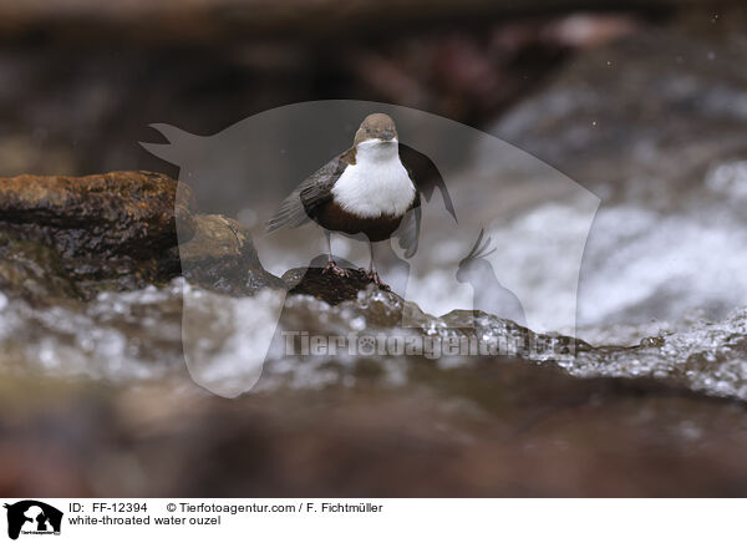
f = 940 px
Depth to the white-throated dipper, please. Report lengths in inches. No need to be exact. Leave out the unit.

29

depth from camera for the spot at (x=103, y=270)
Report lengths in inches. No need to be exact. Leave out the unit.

31

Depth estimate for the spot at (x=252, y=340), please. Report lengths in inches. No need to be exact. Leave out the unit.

30

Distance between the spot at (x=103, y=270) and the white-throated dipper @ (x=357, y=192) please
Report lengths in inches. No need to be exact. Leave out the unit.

9

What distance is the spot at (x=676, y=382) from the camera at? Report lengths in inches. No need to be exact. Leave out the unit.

33

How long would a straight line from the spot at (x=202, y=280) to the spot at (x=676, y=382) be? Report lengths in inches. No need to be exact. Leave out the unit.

17

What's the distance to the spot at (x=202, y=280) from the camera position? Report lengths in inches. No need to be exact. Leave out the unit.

32

